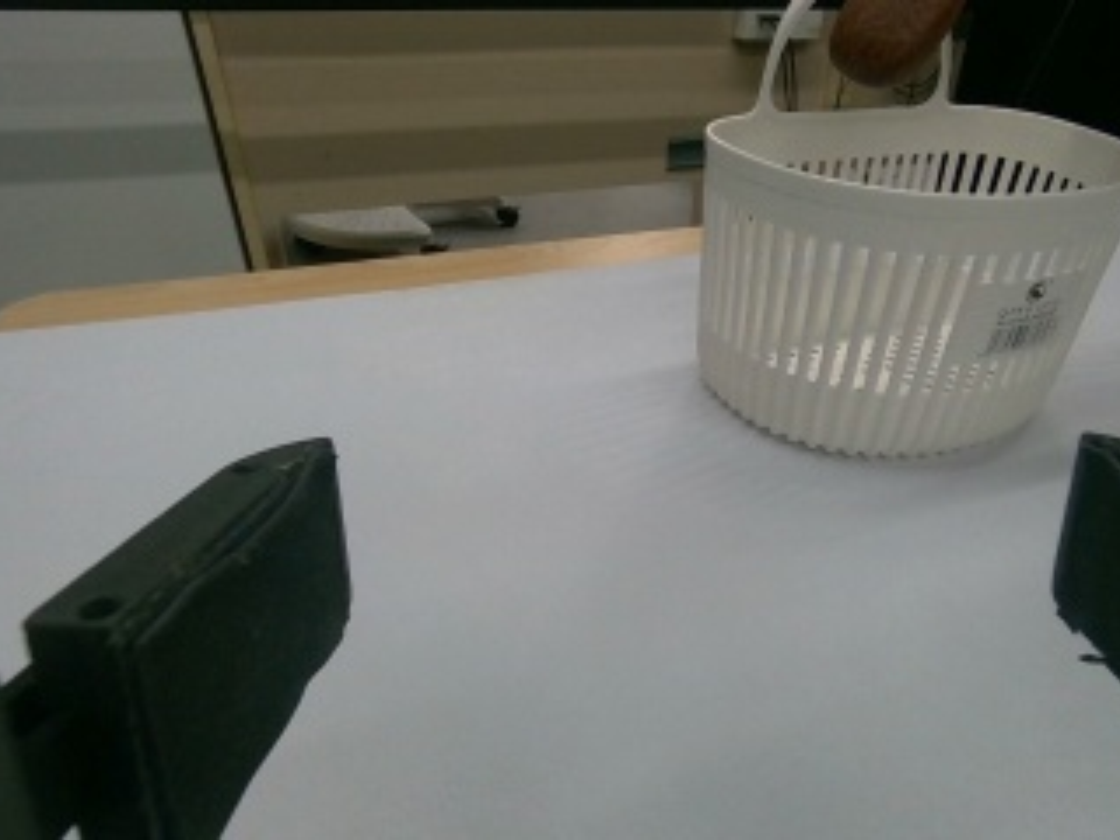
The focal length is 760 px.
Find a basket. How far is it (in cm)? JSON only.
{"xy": [915, 225], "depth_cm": 22.5}
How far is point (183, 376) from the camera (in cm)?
31.5
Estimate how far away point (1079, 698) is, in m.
0.196
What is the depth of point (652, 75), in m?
1.439
